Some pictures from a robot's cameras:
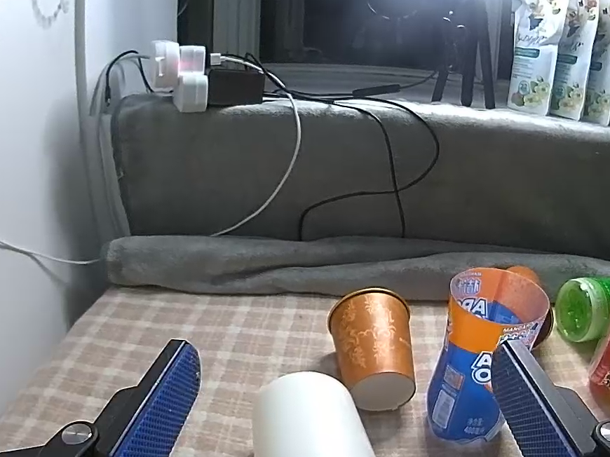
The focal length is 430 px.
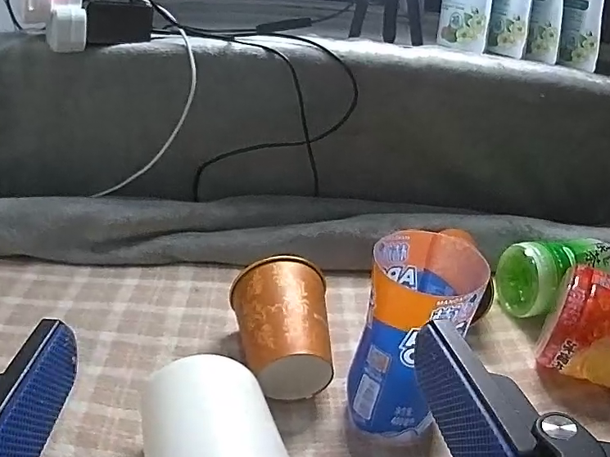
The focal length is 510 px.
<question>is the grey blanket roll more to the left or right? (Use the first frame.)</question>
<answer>right</answer>
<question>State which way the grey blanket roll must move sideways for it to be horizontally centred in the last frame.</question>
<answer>right</answer>
